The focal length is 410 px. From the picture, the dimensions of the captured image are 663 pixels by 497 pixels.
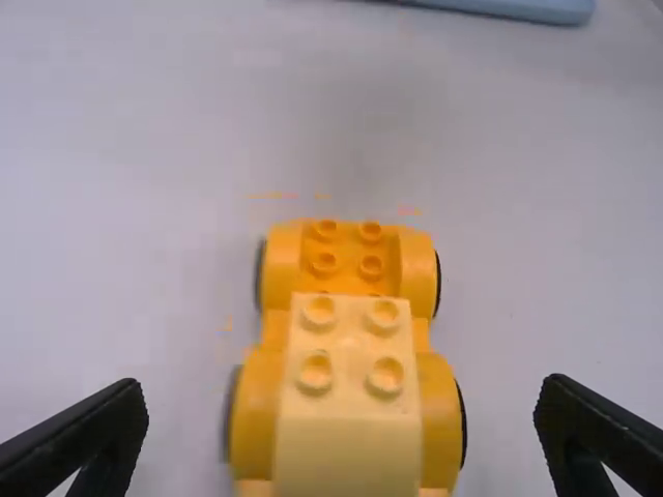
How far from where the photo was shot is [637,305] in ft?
0.548

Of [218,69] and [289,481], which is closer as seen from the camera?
[289,481]

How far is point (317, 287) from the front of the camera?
0.132 metres

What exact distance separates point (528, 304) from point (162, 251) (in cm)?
15.4

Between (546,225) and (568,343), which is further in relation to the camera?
(546,225)

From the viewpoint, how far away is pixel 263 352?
109 millimetres

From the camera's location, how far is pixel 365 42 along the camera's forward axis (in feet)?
1.062

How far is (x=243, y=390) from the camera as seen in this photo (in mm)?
98

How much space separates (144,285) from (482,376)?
0.432ft

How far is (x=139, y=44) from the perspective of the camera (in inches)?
11.81

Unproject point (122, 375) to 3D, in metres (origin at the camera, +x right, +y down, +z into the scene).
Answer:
(-0.073, 0.041, 0.134)

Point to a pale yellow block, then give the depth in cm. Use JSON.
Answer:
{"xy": [350, 444], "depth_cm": 9.0}

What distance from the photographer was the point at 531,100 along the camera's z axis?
0.278m

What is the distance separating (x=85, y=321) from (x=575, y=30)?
450 mm

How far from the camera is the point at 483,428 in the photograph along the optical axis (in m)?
0.130

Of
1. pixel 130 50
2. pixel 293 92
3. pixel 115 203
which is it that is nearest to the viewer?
pixel 115 203

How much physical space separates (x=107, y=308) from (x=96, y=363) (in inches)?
0.90

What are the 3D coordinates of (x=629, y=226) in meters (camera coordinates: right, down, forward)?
(0.144, -0.013, 0.199)
